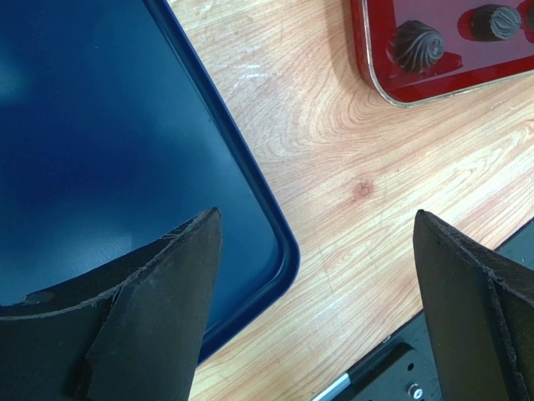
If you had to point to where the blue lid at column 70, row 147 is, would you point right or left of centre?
left
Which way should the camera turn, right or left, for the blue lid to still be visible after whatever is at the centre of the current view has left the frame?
left
